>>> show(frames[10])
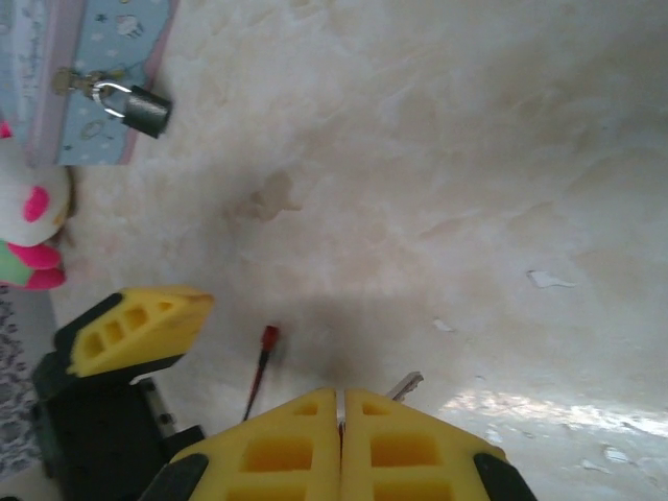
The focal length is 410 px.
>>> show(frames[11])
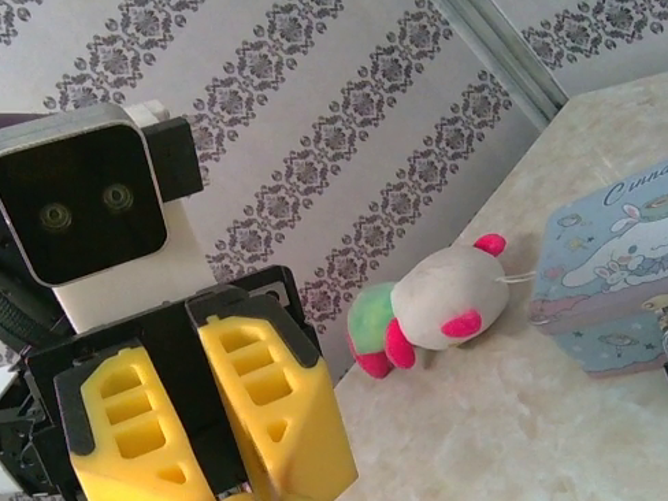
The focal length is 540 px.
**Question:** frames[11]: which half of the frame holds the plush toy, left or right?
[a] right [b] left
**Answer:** [a] right

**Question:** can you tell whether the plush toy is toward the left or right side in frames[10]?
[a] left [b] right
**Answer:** [a] left

